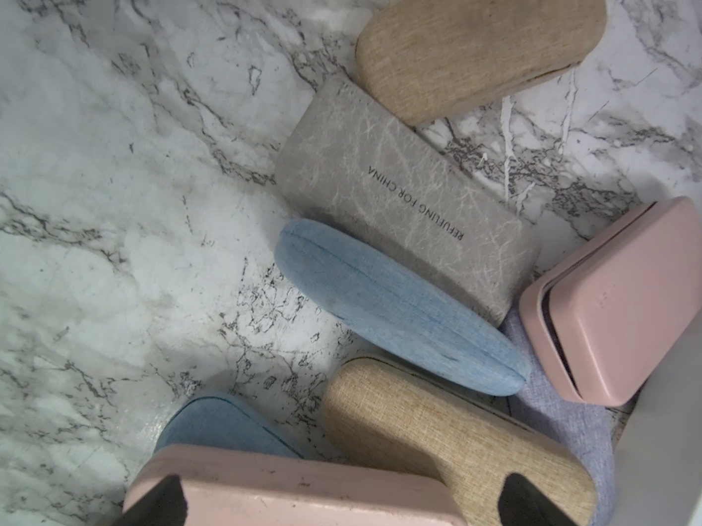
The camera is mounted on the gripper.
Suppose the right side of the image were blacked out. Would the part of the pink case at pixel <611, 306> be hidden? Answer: yes
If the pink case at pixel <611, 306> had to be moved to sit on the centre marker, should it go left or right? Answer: left
